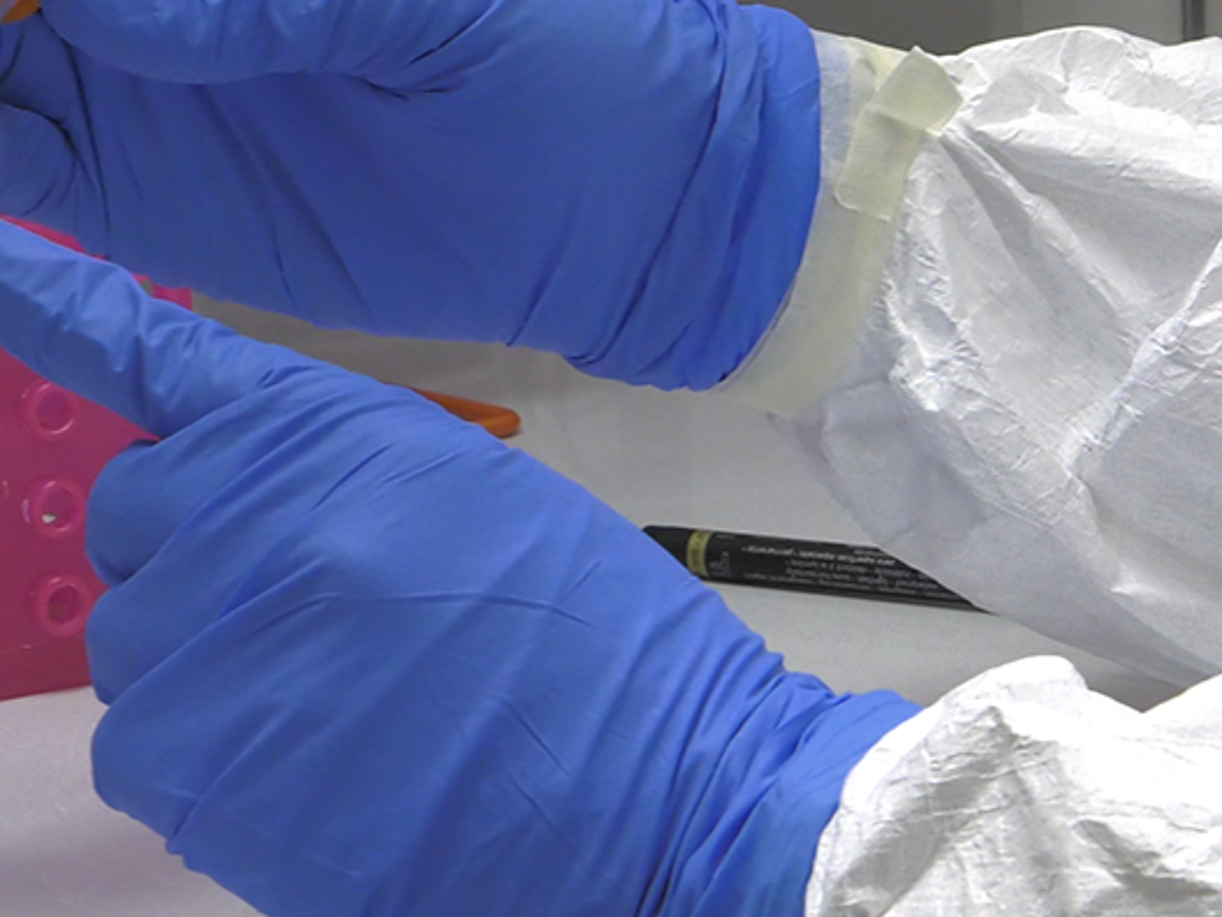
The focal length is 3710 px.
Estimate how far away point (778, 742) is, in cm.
61.9
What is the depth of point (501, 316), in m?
0.755
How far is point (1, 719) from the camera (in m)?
0.741
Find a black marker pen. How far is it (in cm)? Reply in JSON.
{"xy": [801, 566], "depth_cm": 79.2}
